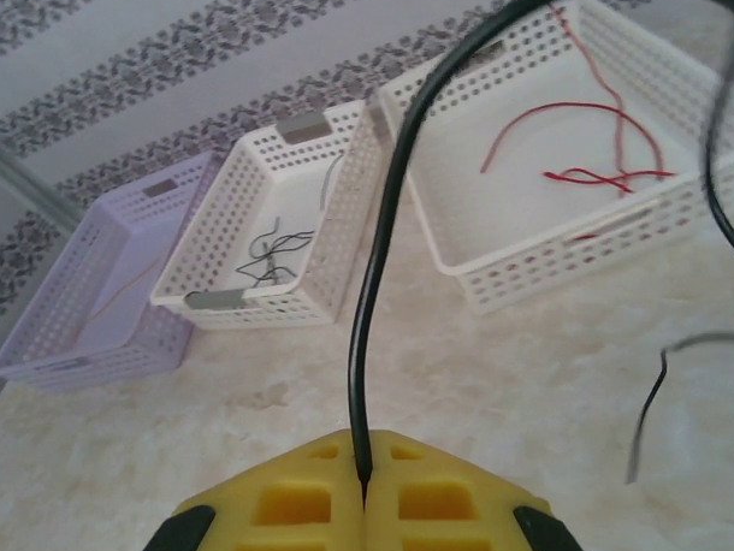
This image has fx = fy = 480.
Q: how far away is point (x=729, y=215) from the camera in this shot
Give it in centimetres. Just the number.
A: 37.2
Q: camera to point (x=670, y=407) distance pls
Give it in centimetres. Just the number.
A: 31.5
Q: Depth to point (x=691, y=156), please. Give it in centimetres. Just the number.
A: 42.2
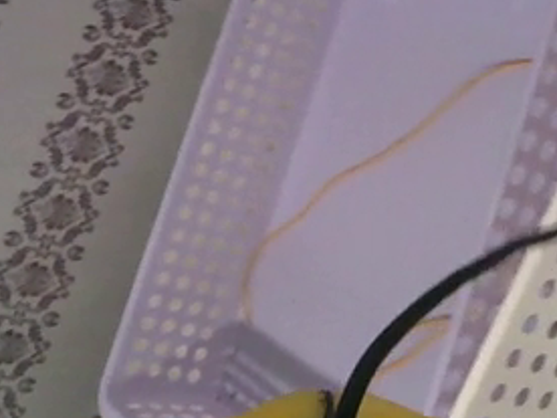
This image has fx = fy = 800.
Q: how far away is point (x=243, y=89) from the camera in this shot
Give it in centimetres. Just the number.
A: 52.3
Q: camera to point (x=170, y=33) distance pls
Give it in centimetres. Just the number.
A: 68.8
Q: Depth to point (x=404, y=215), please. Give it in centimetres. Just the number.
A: 45.8
